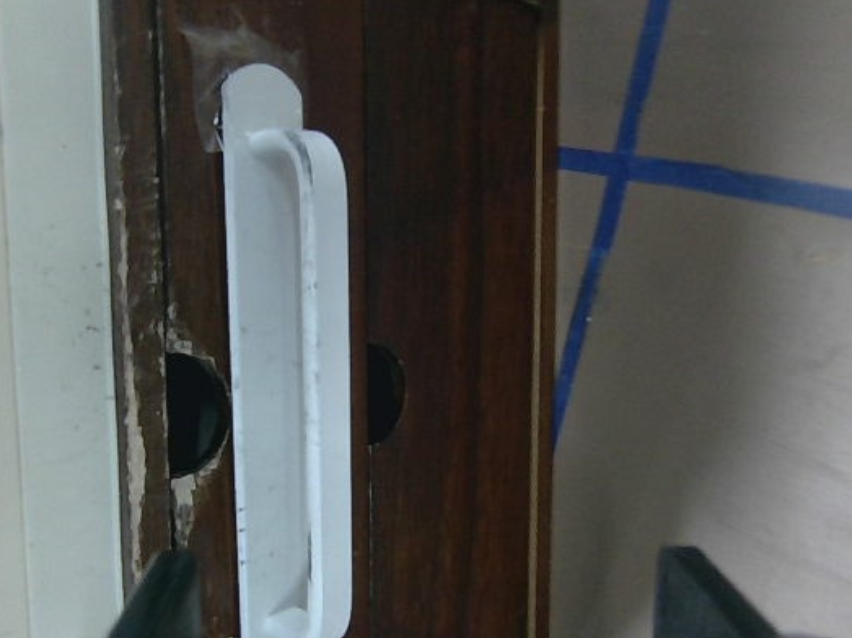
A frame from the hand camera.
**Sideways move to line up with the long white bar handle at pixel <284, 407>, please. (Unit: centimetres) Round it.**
left: 4

